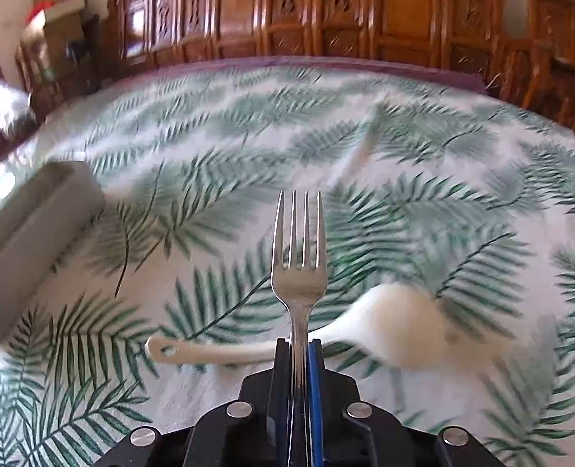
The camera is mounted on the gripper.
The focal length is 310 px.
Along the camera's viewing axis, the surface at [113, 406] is 14 centimetres out.
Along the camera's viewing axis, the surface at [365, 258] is 20 centimetres out.
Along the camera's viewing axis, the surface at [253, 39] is 115 centimetres out.
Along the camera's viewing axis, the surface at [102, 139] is 45 centimetres out.
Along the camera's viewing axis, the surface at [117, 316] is 19 centimetres out.
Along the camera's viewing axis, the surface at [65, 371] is 16 centimetres out.
